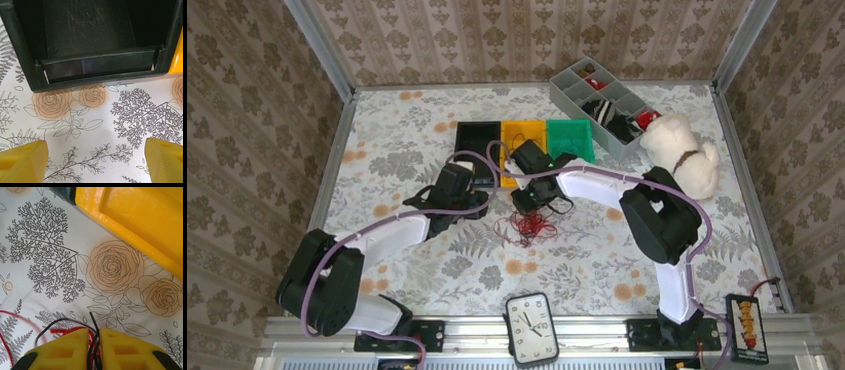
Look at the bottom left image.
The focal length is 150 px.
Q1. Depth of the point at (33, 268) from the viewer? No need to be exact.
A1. roughly 5 in

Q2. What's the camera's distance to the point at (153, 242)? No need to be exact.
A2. roughly 3 in

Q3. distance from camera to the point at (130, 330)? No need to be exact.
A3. roughly 4 in

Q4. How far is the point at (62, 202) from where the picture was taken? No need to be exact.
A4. roughly 4 in

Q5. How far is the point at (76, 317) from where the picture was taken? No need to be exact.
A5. roughly 5 in

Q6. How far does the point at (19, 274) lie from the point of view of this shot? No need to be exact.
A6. roughly 5 in

